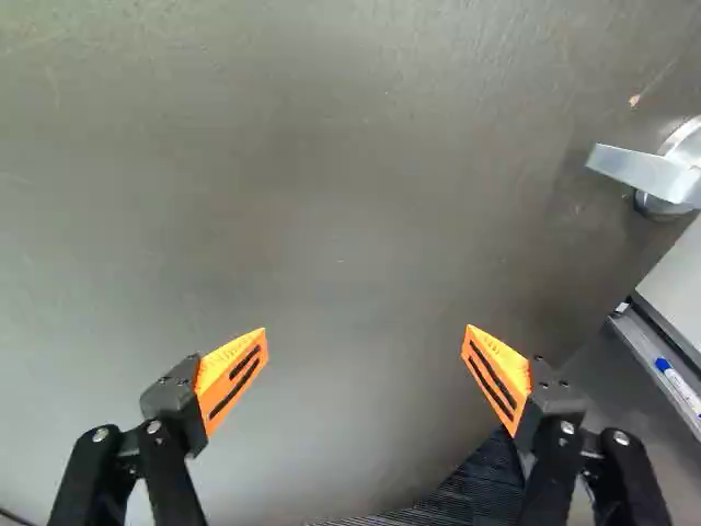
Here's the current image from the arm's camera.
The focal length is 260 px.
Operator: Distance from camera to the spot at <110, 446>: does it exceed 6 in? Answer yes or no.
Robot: No
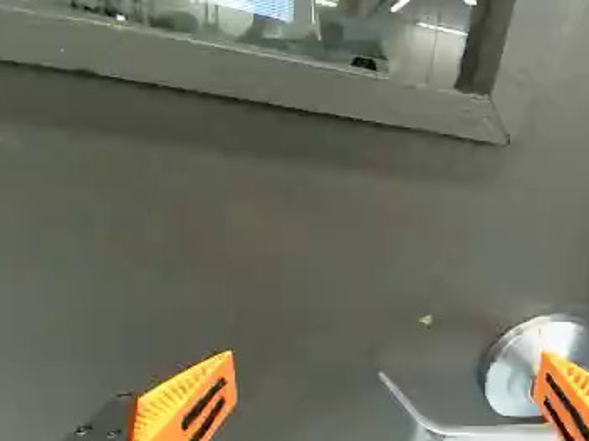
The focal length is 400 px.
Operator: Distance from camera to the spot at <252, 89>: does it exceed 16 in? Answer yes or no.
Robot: No
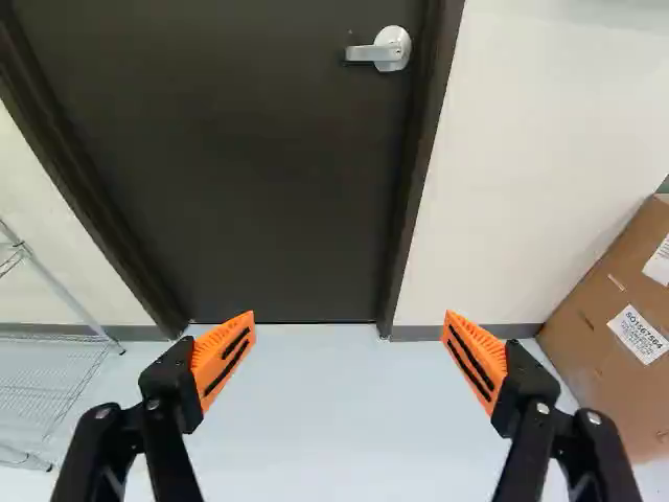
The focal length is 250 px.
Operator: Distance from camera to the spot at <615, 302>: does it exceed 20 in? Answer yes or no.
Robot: Yes
